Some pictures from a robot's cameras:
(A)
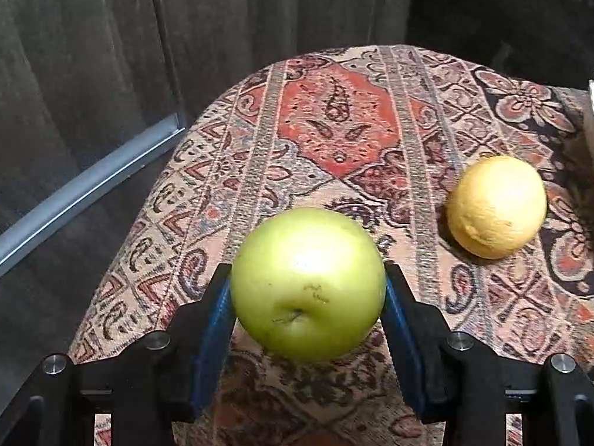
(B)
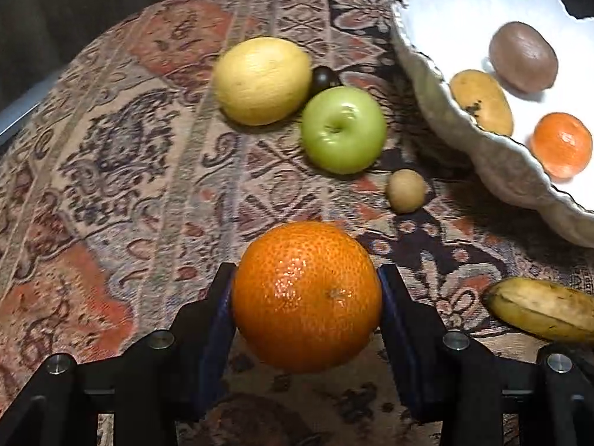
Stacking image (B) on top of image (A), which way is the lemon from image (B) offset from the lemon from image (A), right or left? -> Left.
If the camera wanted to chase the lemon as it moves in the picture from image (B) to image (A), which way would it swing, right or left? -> Right.
